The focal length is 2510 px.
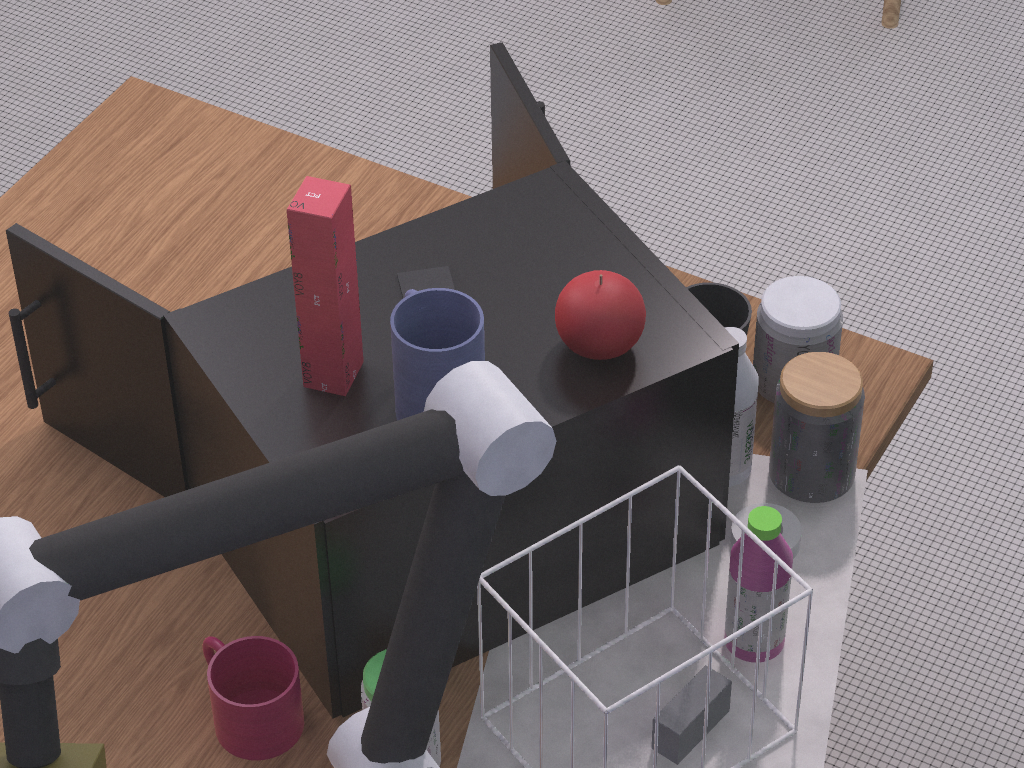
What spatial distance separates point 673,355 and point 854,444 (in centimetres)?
27.7

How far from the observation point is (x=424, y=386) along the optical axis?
2.133 m

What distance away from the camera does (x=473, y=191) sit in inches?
153.07

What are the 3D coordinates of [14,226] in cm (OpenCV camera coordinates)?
(-47.4, -15.0, 239.3)

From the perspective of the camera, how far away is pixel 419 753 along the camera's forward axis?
2036 millimetres

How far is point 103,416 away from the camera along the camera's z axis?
2.479m

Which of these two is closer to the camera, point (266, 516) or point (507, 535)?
point (266, 516)

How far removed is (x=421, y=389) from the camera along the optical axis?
7.012ft

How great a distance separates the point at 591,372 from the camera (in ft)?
7.355

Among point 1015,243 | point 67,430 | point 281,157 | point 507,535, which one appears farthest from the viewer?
point 1015,243

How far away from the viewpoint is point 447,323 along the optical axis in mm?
2183

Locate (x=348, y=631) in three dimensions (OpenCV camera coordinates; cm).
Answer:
(-14.5, 21.9, 222.3)

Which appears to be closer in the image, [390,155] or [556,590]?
[556,590]

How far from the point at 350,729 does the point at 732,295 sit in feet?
2.330

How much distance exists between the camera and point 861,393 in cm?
241.4

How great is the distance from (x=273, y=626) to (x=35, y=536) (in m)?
0.516

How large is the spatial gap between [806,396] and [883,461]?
1.097 m
